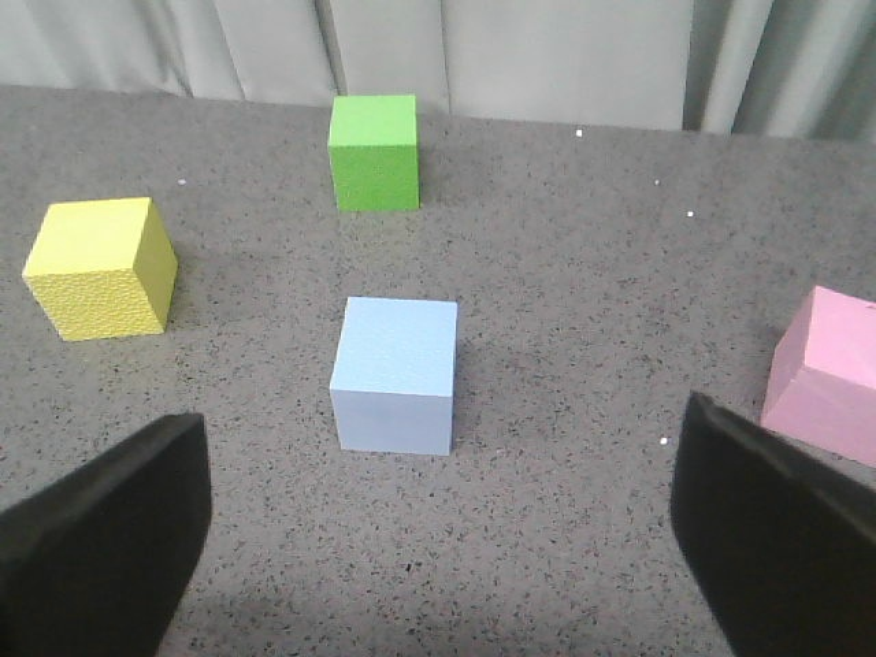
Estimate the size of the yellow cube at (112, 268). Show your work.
Real size: about 9.0 cm
Endpoints: (24, 275), (176, 263)
Apparent size = sqrt((176 - 24)^2 + (275 - 263)^2) = 152 px
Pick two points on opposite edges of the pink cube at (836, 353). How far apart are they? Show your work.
Real size: about 8.1 cm
Endpoints: (817, 445), (848, 296)
Apparent size = sqrt((848 - 817)^2 + (445 - 296)^2) = 152 px
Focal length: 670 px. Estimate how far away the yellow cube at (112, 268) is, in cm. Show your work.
Distance from the camera = focal length * real size / apparent size = 670 * 9.0 / 152 = 39.7 cm
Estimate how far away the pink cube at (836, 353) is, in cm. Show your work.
Distance from the camera = focal length * real size / apparent size = 670 * 8.1 / 152 = 35.7 cm
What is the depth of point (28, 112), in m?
0.585
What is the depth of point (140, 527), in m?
0.079
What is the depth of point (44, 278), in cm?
37.7
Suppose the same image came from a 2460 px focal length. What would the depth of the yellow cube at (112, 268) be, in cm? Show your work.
Distance from the camera = focal length * real size / apparent size = 2460 * 9.0 / 152 = 145.7 cm
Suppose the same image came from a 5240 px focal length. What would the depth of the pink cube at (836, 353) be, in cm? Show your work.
Distance from the camera = focal length * real size / apparent size = 5240 * 8.1 / 152 = 279.2 cm
